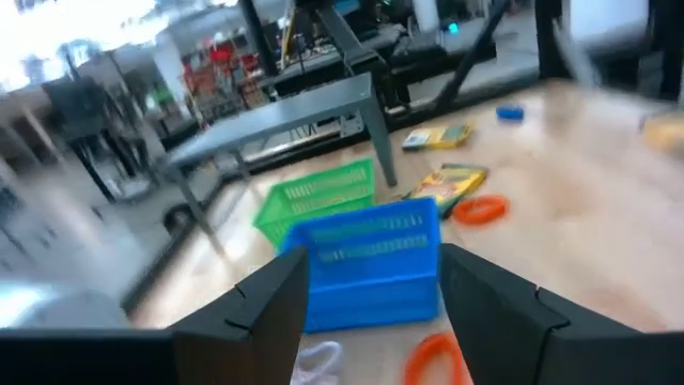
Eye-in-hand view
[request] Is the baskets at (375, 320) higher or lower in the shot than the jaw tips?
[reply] lower
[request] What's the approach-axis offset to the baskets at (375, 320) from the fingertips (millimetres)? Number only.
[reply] 134
